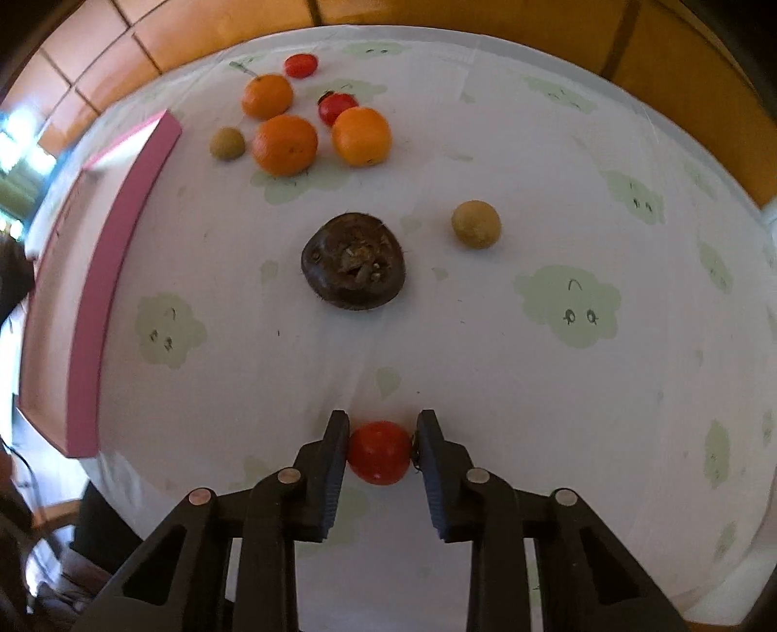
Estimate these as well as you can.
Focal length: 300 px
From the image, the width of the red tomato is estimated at 2.2cm.
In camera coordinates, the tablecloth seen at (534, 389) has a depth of 10.8cm.
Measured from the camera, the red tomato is 9.7cm away.
